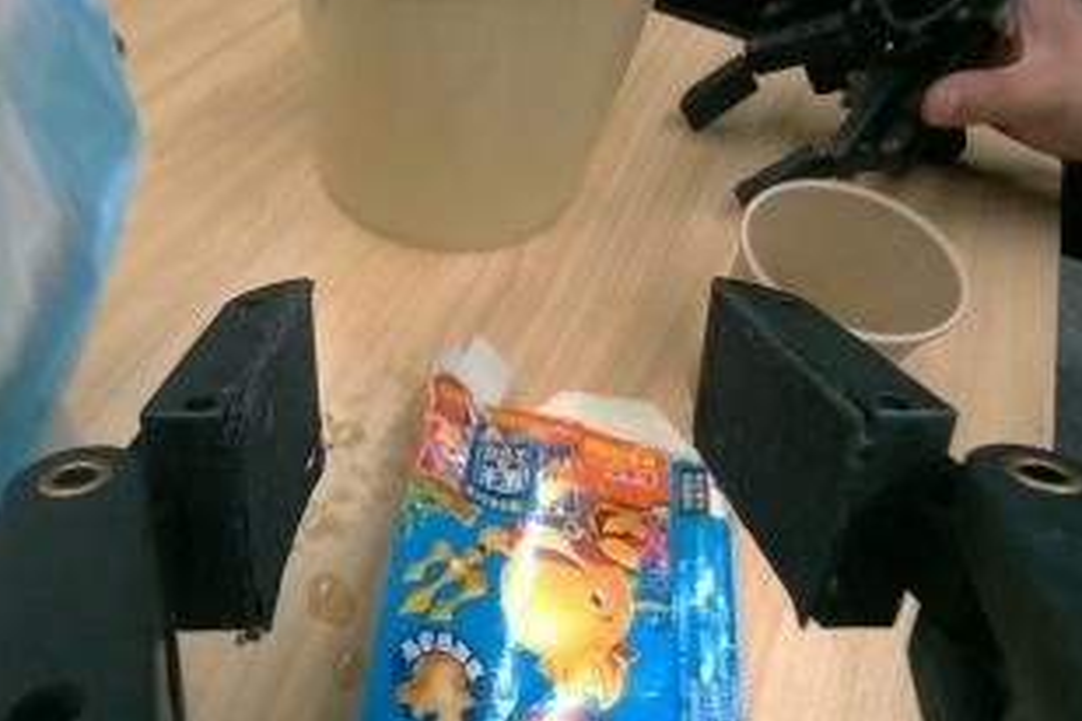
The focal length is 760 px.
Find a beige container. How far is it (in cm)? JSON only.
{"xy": [470, 54], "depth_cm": 26.8}
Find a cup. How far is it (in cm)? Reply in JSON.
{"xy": [842, 246], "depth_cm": 28.0}
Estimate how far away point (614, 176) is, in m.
0.394
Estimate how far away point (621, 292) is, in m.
0.342
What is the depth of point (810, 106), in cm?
45.1
